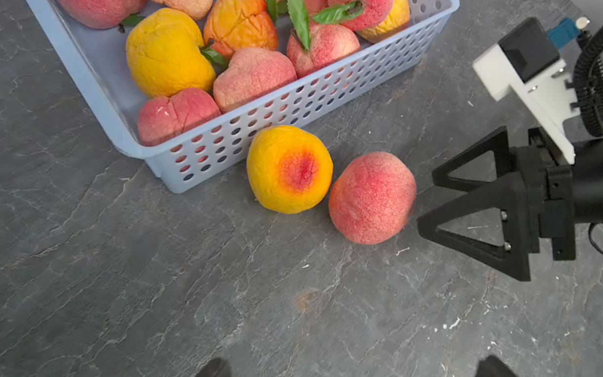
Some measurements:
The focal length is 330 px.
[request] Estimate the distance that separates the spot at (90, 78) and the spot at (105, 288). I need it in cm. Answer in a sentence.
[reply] The segment joining the spot at (90, 78) and the spot at (105, 288) has a length of 14.1 cm.
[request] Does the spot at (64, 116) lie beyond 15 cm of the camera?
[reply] yes
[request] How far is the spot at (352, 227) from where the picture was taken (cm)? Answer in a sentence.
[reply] From where the picture was taken, the spot at (352, 227) is about 26.2 cm away.
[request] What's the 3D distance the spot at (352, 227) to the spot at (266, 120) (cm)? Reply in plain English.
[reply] Straight-line distance, the spot at (352, 227) to the spot at (266, 120): 11.1 cm.
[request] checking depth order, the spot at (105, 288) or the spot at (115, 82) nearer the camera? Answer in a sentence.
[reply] Of the two, the spot at (105, 288) and the spot at (115, 82), the one nearest the camera is the spot at (105, 288).
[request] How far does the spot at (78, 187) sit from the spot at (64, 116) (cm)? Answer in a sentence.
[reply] The spot at (64, 116) and the spot at (78, 187) are 6.8 cm apart.
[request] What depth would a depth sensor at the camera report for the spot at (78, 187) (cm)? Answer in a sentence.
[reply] The distance between the camera and the spot at (78, 187) comes out to 30.1 cm.
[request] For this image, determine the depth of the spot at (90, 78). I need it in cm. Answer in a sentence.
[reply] Looking through the camera, the spot at (90, 78) is about 24.2 cm away.
